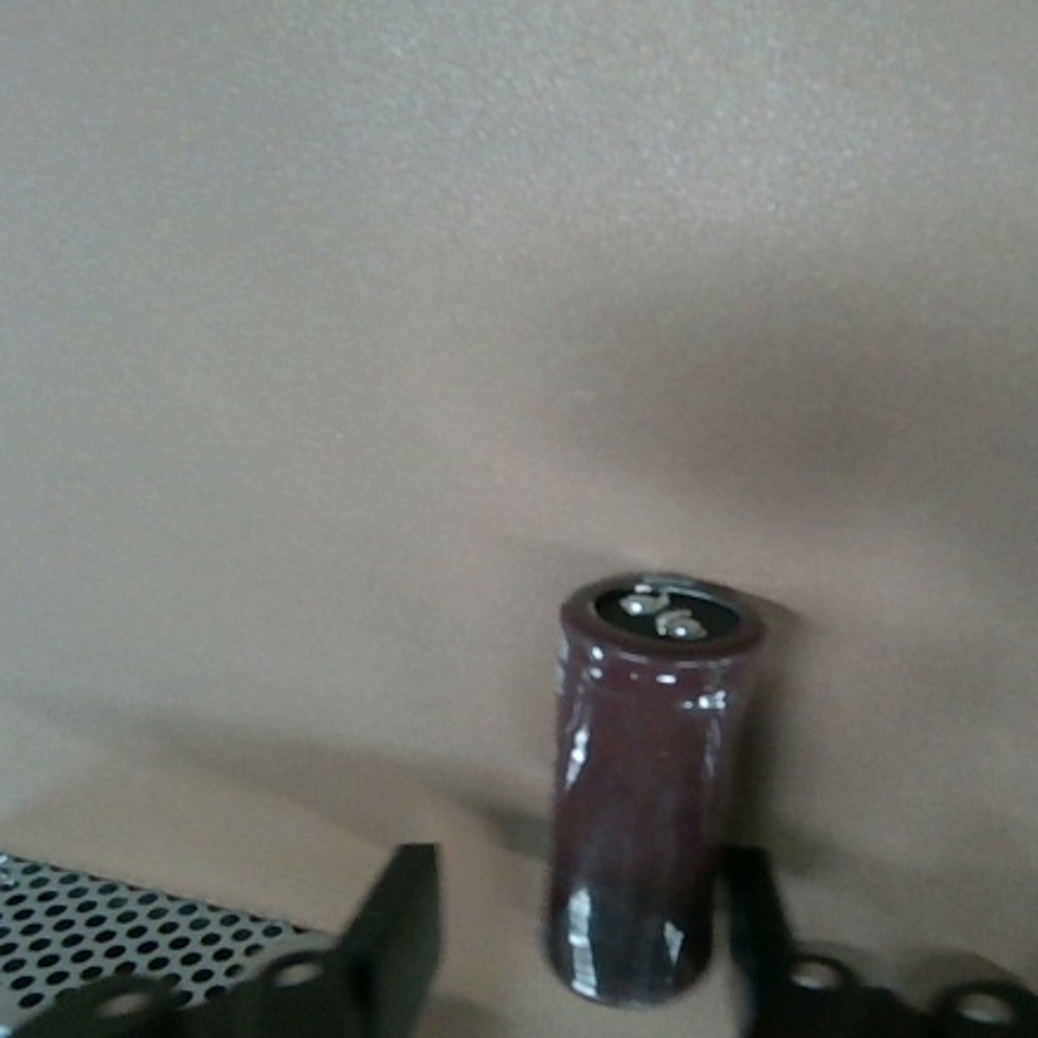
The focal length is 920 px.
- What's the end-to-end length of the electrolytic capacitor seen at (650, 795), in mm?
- 68 millimeters.
